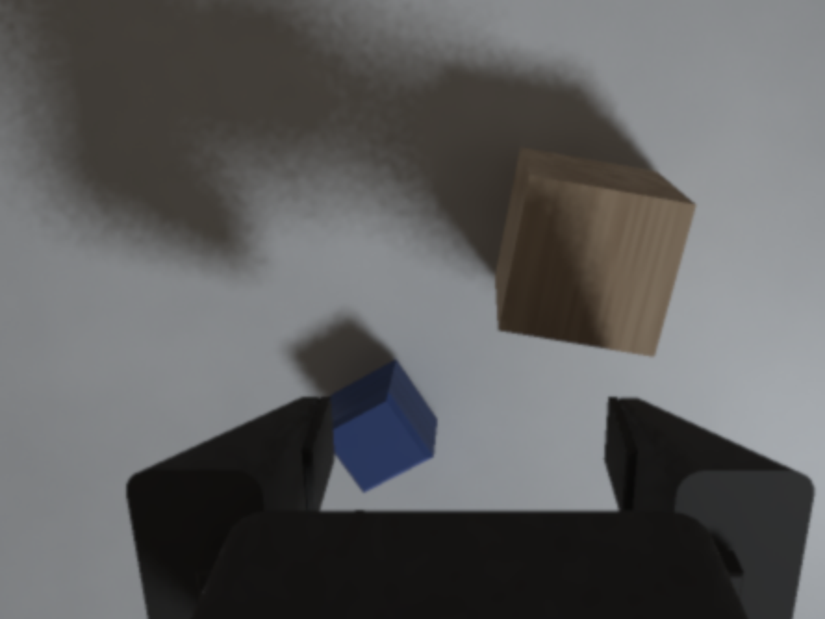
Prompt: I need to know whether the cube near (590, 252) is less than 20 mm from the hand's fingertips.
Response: no

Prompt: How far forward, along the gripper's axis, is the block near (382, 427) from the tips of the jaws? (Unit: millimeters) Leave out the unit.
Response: 24

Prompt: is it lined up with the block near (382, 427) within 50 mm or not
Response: yes

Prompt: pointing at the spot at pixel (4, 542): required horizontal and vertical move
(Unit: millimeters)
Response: left by 149; down by 72

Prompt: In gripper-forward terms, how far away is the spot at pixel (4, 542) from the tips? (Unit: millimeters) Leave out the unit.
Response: 47

